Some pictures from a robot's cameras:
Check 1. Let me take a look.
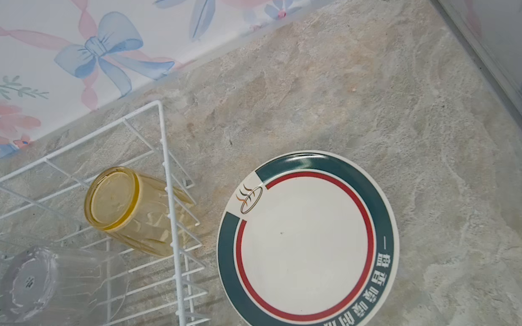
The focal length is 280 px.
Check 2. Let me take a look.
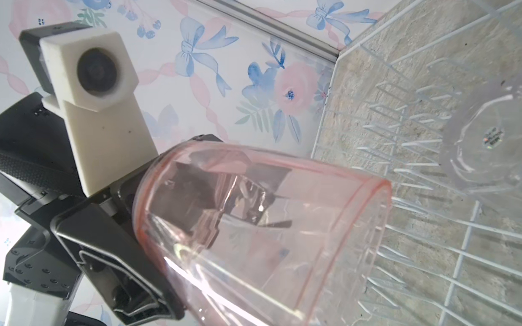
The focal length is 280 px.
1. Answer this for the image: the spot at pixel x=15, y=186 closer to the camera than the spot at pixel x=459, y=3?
Yes
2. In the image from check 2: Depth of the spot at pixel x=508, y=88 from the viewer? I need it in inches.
About 6.3 inches from the camera.
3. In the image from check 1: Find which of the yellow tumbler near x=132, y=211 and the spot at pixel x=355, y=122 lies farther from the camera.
Probably the spot at pixel x=355, y=122.
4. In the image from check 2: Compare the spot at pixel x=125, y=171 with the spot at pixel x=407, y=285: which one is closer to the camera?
The nearer one is the spot at pixel x=125, y=171.
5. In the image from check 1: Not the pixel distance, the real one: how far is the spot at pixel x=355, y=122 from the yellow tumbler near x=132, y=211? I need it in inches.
roughly 10.5 inches
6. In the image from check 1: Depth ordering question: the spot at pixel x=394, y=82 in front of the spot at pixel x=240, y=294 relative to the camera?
No
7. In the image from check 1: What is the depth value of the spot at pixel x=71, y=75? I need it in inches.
Approximately 19.9 inches.
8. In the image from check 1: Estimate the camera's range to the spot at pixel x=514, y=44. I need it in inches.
Looks like 13.2 inches.
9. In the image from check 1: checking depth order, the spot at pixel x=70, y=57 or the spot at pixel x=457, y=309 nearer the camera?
The spot at pixel x=457, y=309 is the nearer one.
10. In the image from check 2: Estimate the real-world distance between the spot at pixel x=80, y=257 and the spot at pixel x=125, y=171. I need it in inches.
roughly 2.3 inches
